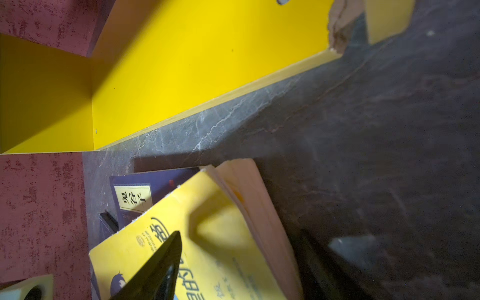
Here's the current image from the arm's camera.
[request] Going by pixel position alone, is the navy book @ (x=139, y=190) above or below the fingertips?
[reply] above
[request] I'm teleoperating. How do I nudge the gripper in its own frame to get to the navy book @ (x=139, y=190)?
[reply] left: 10.5 cm; down: 3.5 cm; forward: 8.3 cm
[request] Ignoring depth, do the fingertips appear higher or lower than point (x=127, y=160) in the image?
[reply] lower
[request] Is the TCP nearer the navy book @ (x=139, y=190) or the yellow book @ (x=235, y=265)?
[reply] the yellow book
